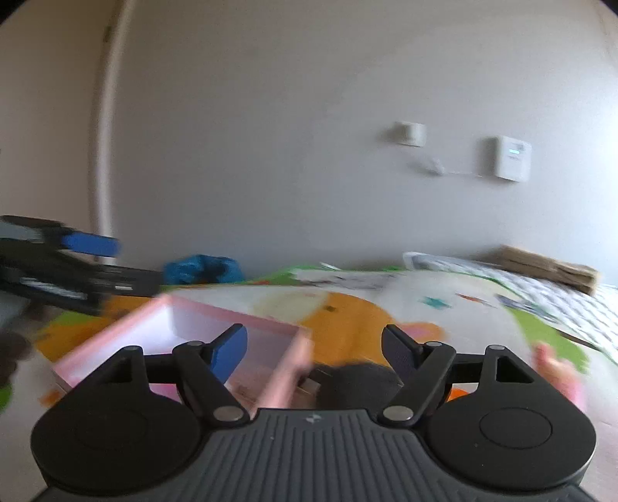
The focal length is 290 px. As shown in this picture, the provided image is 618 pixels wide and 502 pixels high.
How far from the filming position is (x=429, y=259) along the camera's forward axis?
2.853 ft

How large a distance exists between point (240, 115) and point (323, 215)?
0.506 metres

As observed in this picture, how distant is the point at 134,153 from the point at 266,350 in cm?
129.5

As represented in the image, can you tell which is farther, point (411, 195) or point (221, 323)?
point (411, 195)

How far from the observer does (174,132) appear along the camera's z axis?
1.016 m

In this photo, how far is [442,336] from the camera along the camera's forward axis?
353mm

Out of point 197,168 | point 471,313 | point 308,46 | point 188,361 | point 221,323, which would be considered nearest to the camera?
point 188,361

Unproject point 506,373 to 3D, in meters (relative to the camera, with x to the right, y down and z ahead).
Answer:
(0.061, 0.036, 0.072)

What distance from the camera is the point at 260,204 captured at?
3.430 feet

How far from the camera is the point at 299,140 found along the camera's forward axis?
0.949 meters

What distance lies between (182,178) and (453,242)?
1106 millimetres

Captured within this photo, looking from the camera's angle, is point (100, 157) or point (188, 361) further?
point (100, 157)

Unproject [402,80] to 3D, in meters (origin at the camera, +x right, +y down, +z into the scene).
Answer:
(0.296, -0.637, 0.813)

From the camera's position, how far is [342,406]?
19.4 centimetres

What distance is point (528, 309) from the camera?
0.534m

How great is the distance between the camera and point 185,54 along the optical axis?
0.893 metres

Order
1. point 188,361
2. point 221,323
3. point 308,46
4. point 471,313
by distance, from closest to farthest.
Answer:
point 188,361 < point 221,323 < point 471,313 < point 308,46

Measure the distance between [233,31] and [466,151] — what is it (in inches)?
40.72

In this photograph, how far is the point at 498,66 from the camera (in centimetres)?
70.1

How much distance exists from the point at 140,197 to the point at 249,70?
765 mm

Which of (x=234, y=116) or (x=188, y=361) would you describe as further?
(x=234, y=116)

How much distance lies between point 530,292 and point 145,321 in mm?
857

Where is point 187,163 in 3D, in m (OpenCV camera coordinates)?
(-0.544, -0.416, 1.049)
